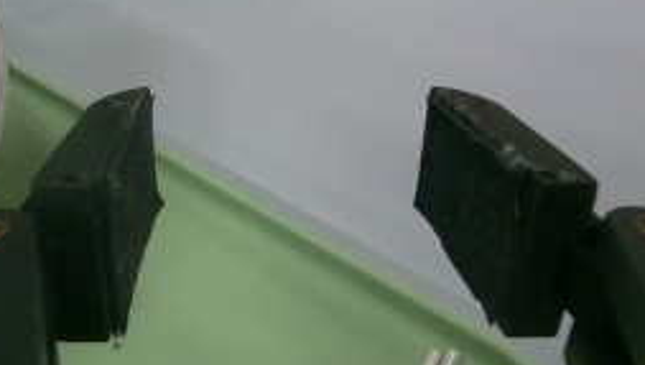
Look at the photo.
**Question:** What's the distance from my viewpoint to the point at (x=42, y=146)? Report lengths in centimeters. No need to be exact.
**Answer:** About 27 centimeters from the camera.

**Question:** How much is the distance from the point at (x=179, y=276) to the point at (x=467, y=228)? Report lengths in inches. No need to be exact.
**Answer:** They're about 6 inches apart.

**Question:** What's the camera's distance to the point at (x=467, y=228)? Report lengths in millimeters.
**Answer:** That's 97 millimeters.

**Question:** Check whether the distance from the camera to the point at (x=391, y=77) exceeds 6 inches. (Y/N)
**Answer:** Y

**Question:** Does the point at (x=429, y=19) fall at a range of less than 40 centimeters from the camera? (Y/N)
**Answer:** Y

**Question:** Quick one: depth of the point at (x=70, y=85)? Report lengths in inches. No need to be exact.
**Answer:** 12 inches, roughly.

